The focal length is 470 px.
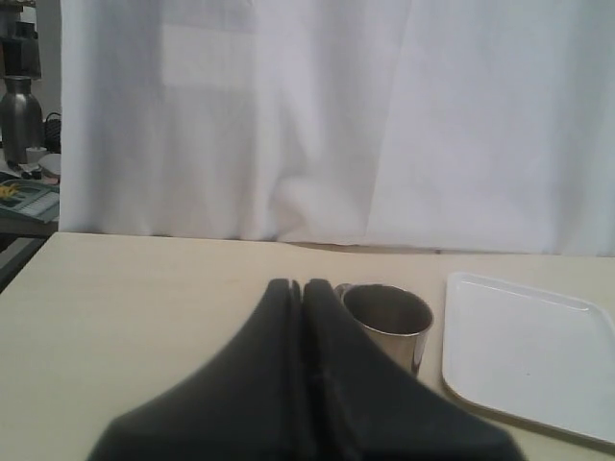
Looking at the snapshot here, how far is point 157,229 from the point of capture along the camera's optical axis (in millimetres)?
684

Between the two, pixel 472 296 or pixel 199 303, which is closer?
pixel 199 303

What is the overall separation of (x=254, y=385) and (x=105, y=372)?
16.29 inches

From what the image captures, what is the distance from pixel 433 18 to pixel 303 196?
290 millimetres

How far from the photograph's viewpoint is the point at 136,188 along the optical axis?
65.9cm

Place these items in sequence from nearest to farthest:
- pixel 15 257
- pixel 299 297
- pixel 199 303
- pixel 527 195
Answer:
1. pixel 299 297
2. pixel 199 303
3. pixel 527 195
4. pixel 15 257

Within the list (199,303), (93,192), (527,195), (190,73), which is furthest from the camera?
(527,195)

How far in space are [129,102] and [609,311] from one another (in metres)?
0.677

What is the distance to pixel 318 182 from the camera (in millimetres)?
673

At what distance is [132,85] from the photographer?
0.608 metres

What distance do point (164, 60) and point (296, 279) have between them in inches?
12.75

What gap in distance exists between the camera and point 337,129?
650mm

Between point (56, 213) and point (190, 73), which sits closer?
point (190, 73)

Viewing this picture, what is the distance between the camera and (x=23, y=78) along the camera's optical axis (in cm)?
100.1

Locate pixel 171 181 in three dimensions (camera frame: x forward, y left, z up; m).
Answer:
(0.658, 0.185, 0.037)

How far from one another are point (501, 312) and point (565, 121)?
30.9 cm

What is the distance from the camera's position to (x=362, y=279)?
0.631 meters

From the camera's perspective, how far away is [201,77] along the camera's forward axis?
608 mm

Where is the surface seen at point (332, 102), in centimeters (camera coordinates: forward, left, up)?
(63.7, -3.7, 14.3)

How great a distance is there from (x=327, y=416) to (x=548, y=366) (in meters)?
0.520

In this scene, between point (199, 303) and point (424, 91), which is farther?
point (424, 91)

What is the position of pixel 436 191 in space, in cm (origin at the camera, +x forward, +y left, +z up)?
(70.2, -19.5, 2.5)

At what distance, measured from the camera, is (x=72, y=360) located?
0.436 m
